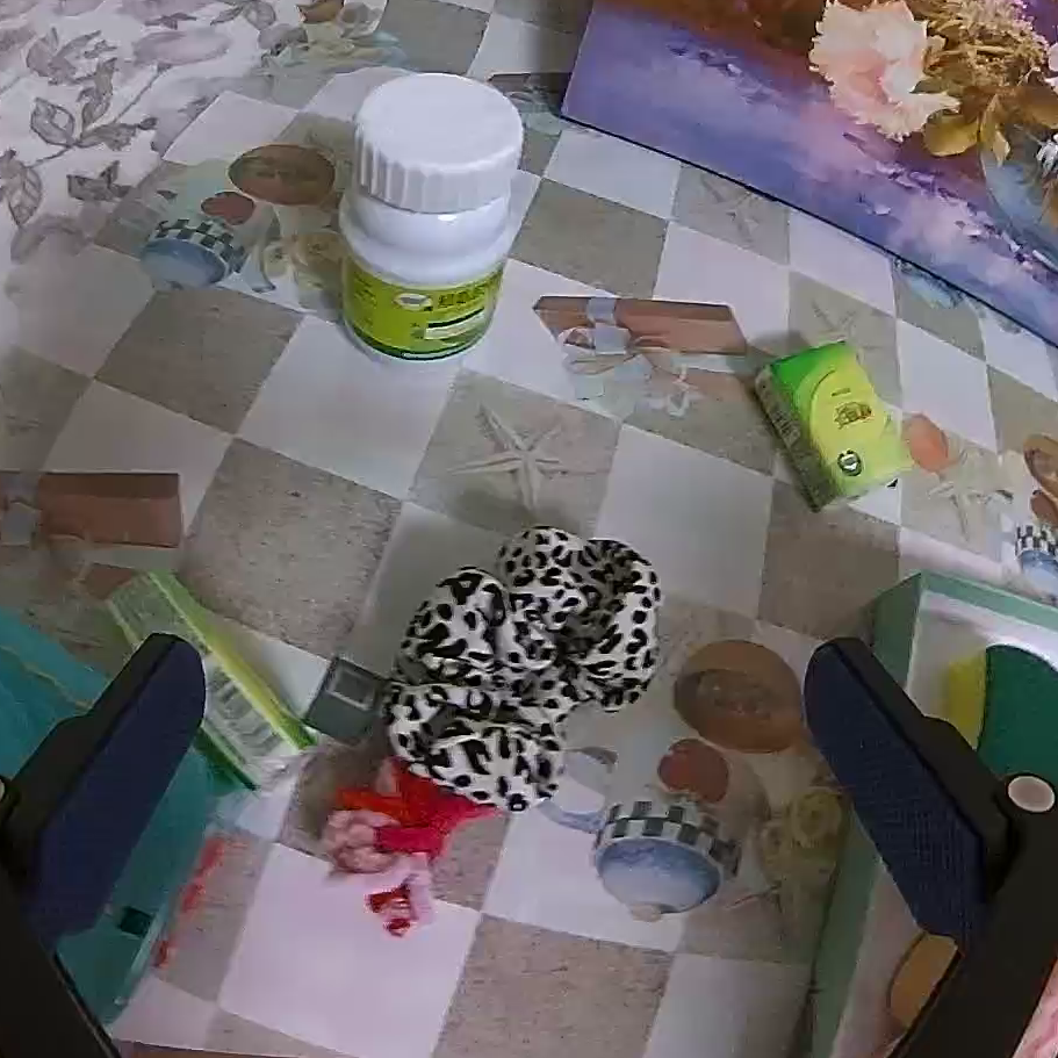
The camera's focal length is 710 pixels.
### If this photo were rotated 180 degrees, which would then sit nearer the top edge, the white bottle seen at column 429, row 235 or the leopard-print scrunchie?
The leopard-print scrunchie.

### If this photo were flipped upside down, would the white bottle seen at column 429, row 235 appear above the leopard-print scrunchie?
No.

